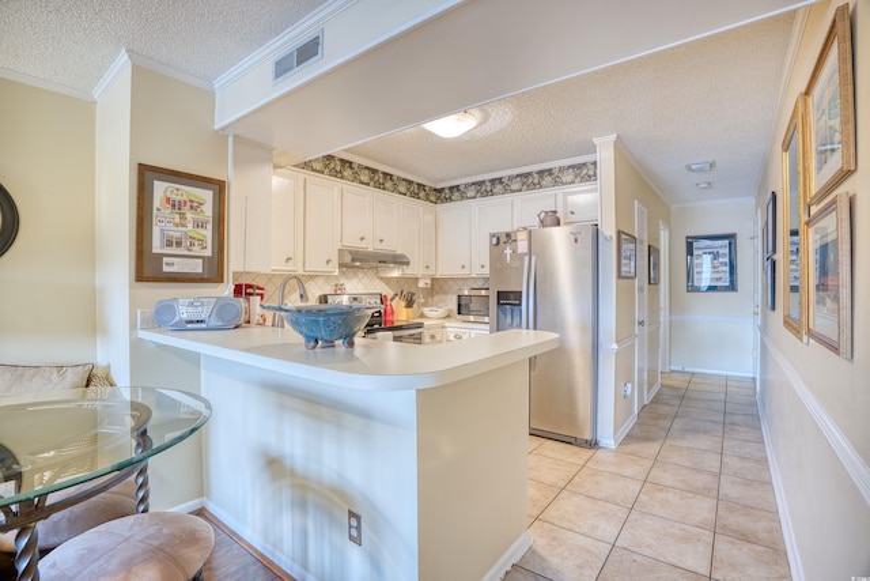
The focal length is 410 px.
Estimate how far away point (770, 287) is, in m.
2.877
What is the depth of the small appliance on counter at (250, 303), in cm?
253.9
